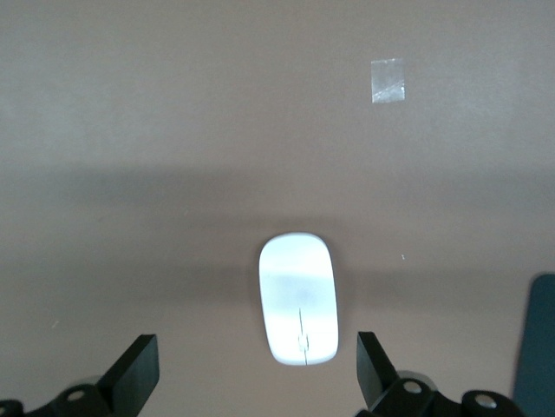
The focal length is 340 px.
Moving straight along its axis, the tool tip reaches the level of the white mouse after 10 cm.
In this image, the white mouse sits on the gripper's right.
